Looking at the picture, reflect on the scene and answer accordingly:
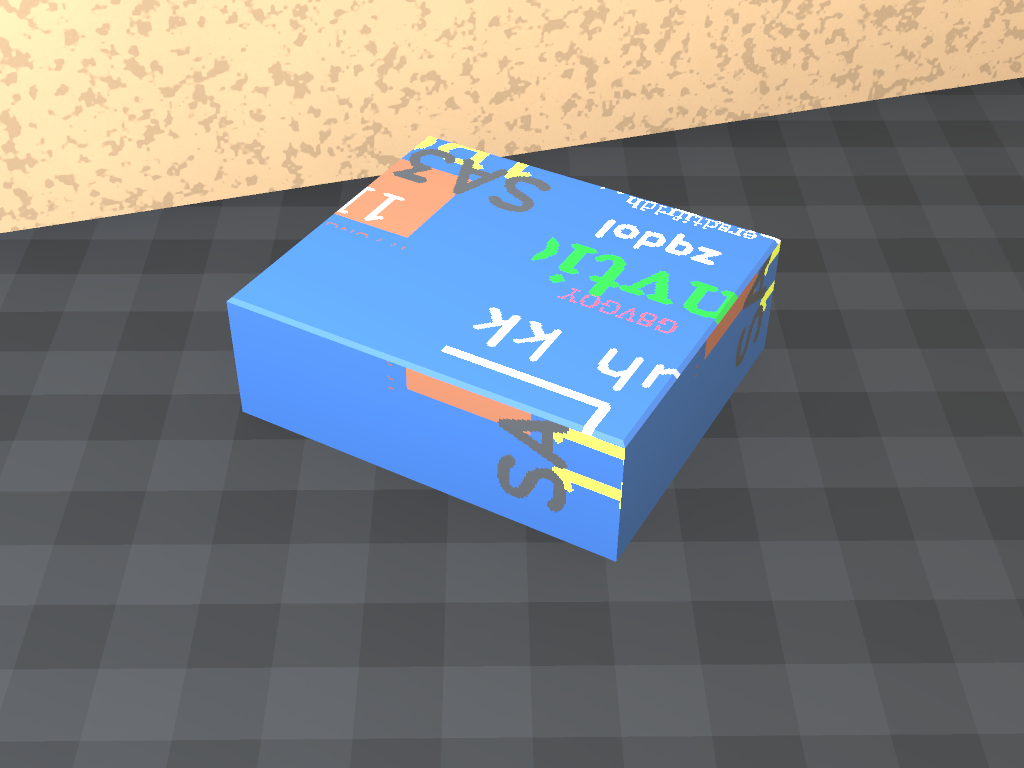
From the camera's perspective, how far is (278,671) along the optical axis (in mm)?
234

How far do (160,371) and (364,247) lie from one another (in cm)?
5.2

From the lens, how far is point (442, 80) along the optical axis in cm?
34.0

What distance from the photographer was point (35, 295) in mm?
315

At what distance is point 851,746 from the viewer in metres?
0.223

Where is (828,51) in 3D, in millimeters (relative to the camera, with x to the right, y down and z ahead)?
(82, -86, 368)

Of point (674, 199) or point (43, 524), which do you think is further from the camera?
point (674, 199)

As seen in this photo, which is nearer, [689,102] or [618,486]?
[618,486]

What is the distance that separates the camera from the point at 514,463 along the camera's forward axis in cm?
25.1

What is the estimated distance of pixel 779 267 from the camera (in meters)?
0.326

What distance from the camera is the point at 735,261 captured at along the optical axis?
277 mm

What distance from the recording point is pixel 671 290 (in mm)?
269

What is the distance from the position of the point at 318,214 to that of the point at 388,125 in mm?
27

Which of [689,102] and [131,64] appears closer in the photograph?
[131,64]

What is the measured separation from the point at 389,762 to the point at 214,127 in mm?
168

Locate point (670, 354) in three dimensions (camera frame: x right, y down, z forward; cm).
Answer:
(2.8, -0.5, 25.4)

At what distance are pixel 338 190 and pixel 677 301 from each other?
11.6 cm
